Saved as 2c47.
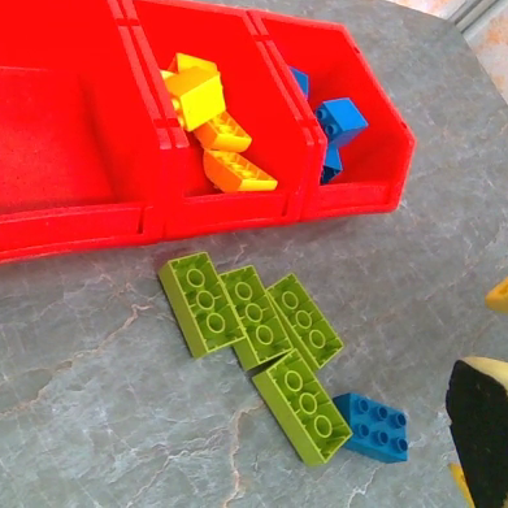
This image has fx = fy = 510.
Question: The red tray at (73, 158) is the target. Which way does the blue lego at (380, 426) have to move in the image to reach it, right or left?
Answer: Left

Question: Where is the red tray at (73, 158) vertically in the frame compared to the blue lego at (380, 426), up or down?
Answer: Up

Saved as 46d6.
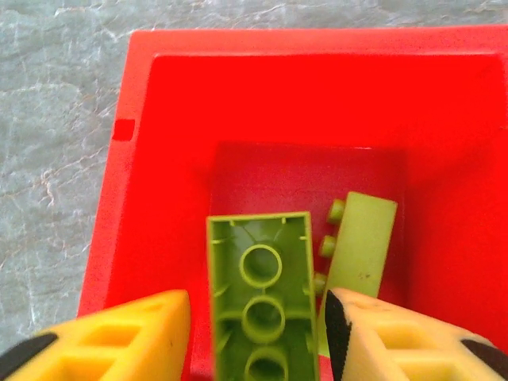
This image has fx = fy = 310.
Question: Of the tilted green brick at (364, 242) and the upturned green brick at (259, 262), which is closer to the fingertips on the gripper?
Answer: The upturned green brick

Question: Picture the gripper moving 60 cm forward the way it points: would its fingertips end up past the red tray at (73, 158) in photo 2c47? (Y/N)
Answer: Y

